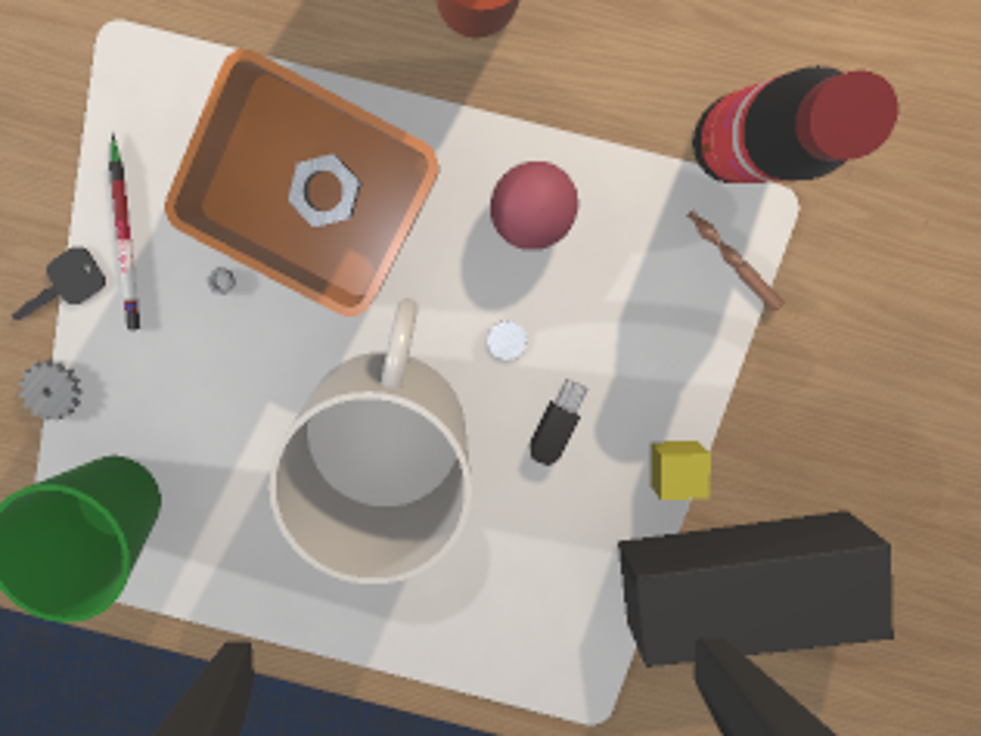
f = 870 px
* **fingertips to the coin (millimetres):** 321
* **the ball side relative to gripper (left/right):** right
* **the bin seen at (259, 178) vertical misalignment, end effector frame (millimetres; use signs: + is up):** +89
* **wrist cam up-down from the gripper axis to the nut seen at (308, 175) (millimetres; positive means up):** +90
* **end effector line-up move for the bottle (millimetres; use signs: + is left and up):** -131, +107
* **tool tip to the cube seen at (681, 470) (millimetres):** 325
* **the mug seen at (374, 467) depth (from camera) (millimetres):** 488
